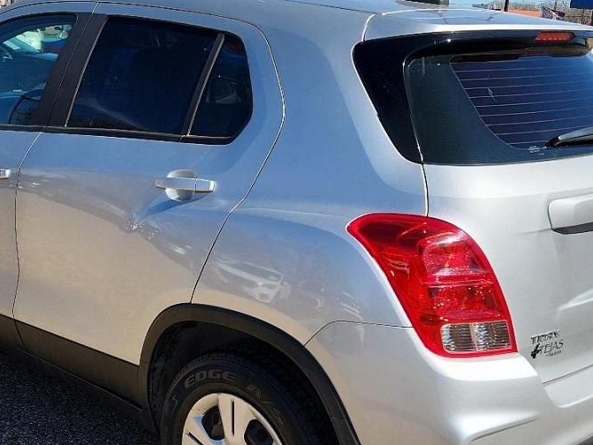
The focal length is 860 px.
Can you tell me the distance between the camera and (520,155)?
2389 mm

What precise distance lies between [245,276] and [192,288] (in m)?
0.23

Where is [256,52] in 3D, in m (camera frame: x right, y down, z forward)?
(-0.13, -0.53, 2.68)

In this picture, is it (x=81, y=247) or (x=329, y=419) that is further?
(x=81, y=247)

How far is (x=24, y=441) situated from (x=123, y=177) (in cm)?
134

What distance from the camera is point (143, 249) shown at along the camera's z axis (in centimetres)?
276

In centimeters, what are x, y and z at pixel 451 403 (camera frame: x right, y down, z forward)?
(38, 45, 217)

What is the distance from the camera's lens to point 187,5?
297 centimetres

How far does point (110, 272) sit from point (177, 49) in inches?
31.3

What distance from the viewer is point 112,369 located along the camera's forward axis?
2996mm

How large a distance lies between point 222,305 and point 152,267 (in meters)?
0.35

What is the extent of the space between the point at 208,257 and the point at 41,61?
1383mm

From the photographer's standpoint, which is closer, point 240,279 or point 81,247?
point 240,279

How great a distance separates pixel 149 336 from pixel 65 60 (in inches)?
46.5

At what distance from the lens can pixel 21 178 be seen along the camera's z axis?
3.20m

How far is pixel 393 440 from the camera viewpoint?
7.33 feet

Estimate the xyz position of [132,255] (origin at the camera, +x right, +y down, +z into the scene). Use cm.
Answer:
(-54, 11, 280)

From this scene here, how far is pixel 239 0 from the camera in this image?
9.41 ft

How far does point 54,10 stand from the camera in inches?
134

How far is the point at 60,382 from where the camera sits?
4.02 meters

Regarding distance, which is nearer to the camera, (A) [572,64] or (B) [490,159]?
(B) [490,159]
